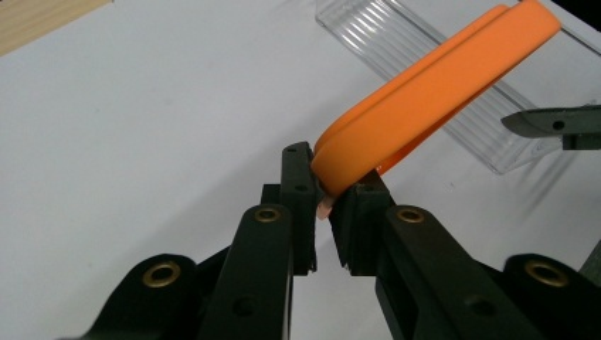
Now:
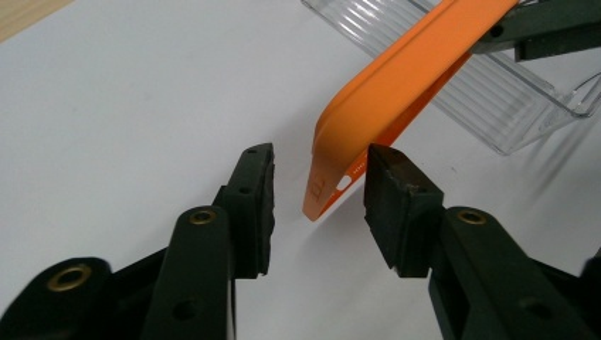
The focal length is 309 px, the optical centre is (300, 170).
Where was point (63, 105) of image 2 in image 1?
[86, 105]
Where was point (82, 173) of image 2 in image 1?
[103, 171]
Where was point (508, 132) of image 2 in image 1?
[503, 153]
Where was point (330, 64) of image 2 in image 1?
[342, 80]
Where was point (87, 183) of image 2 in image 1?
[106, 180]
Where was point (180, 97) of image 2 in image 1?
[199, 103]
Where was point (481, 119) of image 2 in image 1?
[479, 140]
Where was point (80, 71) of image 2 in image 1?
[103, 73]
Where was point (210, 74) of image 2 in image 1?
[228, 83]
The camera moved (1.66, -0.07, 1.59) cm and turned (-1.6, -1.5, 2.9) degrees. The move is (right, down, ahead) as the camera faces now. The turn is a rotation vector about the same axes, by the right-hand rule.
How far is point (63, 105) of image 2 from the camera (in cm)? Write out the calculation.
Match in image 1: (86, 105)
Lens distortion: small
Without the rotation = (86, 105) rotated by (1.6, 1.5, -2.9) degrees = (93, 108)
Disparity in x = 93 − 63 = 30 px
Pixels from centre = 93 − 300 = -207 px
Depth = (focal length × move right − pixels from centre × move ahead) ÷ disparity = (309 × 1.66 − (-207) × 1.59) ÷ 30 = (512.94 − (-329.13)) ÷ 30 = 842.07 ÷ 30 = 28.1 cm
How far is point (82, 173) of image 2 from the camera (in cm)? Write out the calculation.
Match in image 1: (103, 171)
Lens distortion: small
Without the rotation = (103, 171) rotated by (1.6, 1.5, -2.9) degrees = (114, 172)
Disparity in x = 114 − 82 = 32 px
Pixels from centre = 114 − 300 = -186 px
Depth = (focal length × move right − pixels from centre × move ahead) ÷ disparity = (309 × 1.66 − (-186) × 1.59) ÷ 32 = (512.94 − (-295.74)) ÷ 32 = 808.68 ÷ 32 = 25.3 cm
